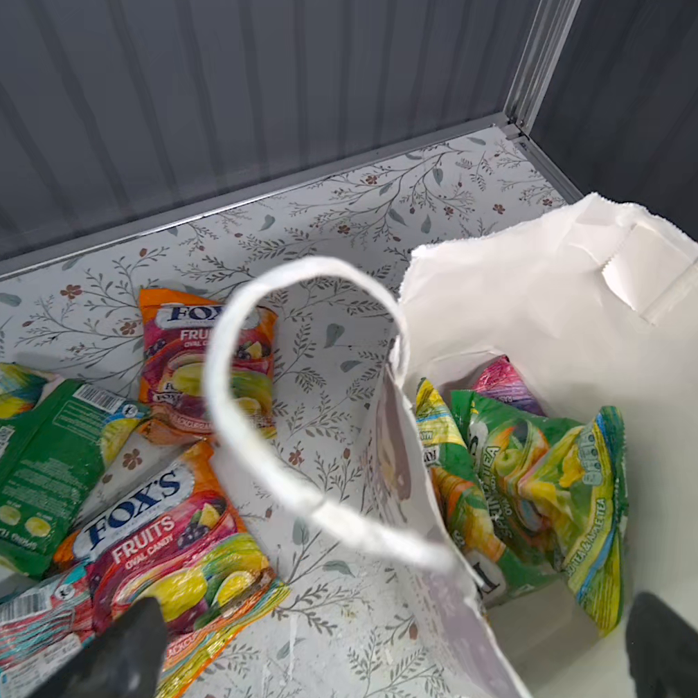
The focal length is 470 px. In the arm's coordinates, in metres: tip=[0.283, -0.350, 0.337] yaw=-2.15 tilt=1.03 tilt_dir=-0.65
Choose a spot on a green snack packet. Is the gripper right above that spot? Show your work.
Green snack packet: at (507, 556)
Where the gripper would land: (340, 659)
Error right in the image ≈ 0.098 m
Error up in the image ≈ 0.048 m
Image right, in the arm's axes = (cos(yaw), sin(yaw)) = (cos(-2.15), sin(-2.15)) = (-0.547, -0.837)
Image up, in the arm's axes = (-sin(yaw), cos(yaw)) = (0.837, -0.547)
Move = error right × image right + error up × image up = 0.098 × (-0.547, -0.837) + 0.048 × (0.837, -0.547) = (-0.013, -0.108) m
Target = tip + move = (0.283, -0.350) + (-0.013, -0.108) = (0.270, -0.458) m
Distance to move = √((-0.013)² + (-0.108)²) = 0.109 m
Lined up (within 0.02 m)? 0.109 ≥ 0.02, so no
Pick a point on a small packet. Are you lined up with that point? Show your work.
Small packet: at (169, 548)
Where the gripper would land: (340, 659)
Error right in the image ≈ -0.135 m
Error up in the image ≈ 0.068 m
Image right, in the arm's axes = (cos(yaw), sin(yaw)) = (cos(-2.15), sin(-2.15)) = (-0.547, -0.837)
Image up, in the arm's axes = (-sin(yaw), cos(yaw)) = (0.837, -0.547)
Move = error right × image right + error up × image up = -0.135 × (-0.547, -0.837) + 0.068 × (0.837, -0.547) = (0.131, 0.076) m
Target = tip + move = (0.283, -0.350) + (0.131, 0.076) = (0.414, -0.274) m
Distance to move = √(0.131² + 0.076²) = 0.151 m
Lined up (within 0.02 m)? 0.151 ≥ 0.02, so no
